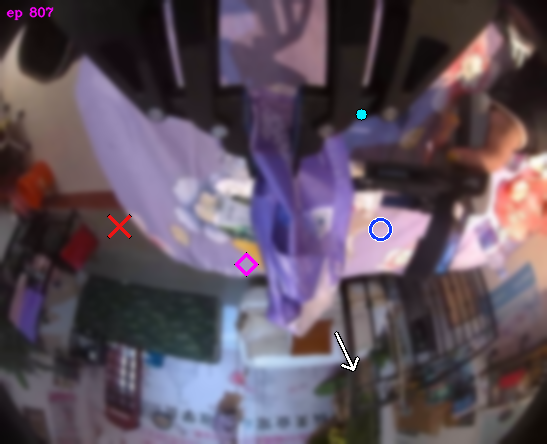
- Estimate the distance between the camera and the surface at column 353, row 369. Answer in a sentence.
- From the lens, the surface at column 353, row 369 is about 64.6 centimeters away.
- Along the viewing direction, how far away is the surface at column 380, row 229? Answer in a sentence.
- The image puts the surface at column 380, row 229 at a depth of 36.9 centimeters.
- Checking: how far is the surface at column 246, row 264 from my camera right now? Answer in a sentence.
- The depth of the surface at column 246, row 264 is 43.0 centimeters.
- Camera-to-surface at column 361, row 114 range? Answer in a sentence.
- The distance from the camera to the surface at column 361, row 114 is 7.0 centimeters.
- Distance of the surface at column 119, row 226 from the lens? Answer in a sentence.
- The range from the camera to the surface at column 119, row 226 is 115.8 centimeters.
